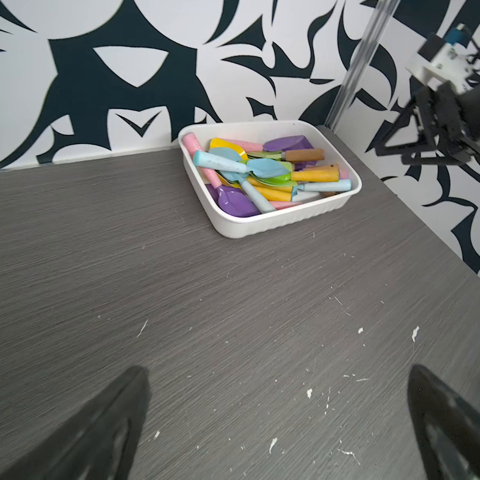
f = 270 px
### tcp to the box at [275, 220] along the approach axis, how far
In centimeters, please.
38.2 cm

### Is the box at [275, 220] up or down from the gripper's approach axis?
down

